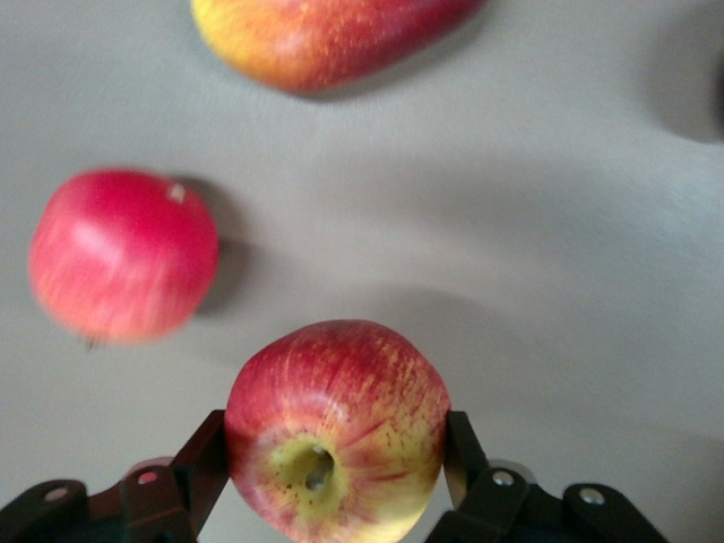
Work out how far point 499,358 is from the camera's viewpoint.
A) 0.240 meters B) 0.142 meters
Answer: A
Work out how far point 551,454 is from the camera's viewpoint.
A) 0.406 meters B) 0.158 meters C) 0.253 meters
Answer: C
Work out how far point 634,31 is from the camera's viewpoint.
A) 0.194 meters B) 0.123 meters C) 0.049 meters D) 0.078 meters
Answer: A
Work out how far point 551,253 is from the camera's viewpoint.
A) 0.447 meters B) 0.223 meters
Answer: B
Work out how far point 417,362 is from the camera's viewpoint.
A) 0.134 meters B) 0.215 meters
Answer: A
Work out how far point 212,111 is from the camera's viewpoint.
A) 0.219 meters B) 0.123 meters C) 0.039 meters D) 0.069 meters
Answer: A
